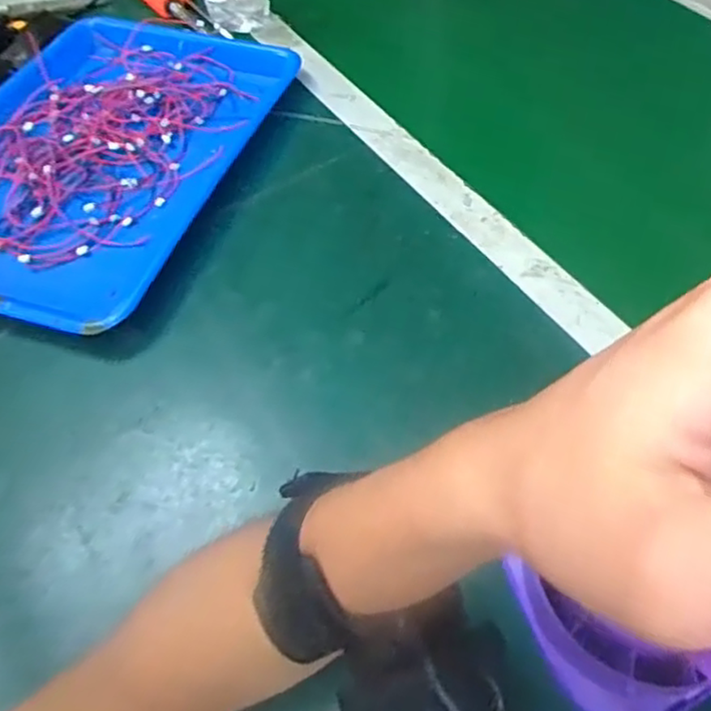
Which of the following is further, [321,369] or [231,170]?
[231,170]

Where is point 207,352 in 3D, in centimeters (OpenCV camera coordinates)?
(-10.0, -0.8, 49.1)

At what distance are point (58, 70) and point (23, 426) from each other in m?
0.367

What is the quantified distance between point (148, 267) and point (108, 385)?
0.087 m

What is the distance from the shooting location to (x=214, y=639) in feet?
1.001

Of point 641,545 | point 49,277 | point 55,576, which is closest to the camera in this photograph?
point 641,545

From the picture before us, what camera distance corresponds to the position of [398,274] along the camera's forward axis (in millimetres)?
508

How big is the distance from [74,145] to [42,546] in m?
0.337

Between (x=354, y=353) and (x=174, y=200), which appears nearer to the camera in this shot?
(x=354, y=353)

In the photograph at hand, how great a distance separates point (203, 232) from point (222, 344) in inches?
4.39

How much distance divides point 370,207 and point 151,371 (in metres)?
0.207

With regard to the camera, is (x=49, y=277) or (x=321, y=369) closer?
(x=321, y=369)

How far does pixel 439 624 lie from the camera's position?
1.249ft

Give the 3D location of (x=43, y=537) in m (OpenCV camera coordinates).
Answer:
(-0.178, 0.099, 0.456)

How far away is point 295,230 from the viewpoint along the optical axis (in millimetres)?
541

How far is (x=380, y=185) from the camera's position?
55.7 centimetres

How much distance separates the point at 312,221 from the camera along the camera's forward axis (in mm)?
544

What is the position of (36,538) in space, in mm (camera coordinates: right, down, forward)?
(-181, 100, 455)

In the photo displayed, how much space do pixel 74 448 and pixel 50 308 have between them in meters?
0.108

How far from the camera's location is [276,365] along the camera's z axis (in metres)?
0.483

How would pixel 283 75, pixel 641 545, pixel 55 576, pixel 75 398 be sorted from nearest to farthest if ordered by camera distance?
1. pixel 641 545
2. pixel 55 576
3. pixel 75 398
4. pixel 283 75

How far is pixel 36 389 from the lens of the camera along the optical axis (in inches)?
19.74

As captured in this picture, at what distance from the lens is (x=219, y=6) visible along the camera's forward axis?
68.7cm
